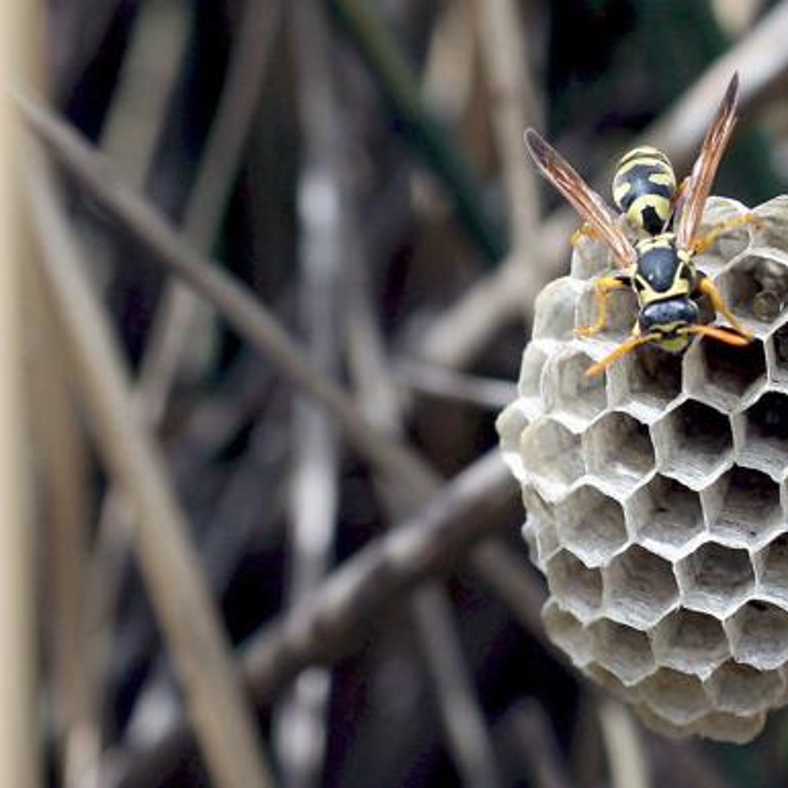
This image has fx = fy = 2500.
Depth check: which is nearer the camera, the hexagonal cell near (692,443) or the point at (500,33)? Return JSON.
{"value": "hexagonal cell near (692,443)"}

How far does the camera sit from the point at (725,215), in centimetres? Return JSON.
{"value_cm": 18.0}

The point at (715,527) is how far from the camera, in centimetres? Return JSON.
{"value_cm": 17.6}

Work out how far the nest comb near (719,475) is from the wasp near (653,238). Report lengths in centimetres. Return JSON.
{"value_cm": 2.0}

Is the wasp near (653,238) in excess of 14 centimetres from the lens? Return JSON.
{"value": true}

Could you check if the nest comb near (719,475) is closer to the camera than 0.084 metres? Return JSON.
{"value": false}

